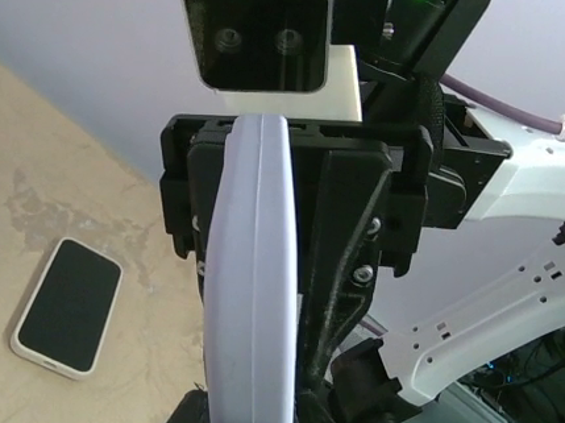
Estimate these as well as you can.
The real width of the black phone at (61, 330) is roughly 72 mm.
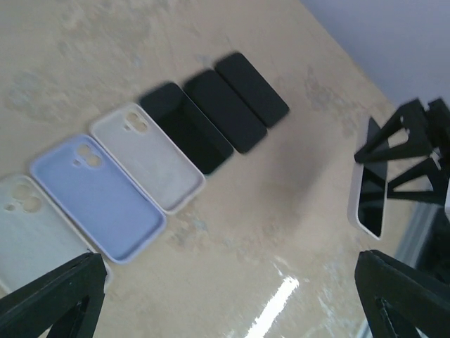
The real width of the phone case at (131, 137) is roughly 72 mm.
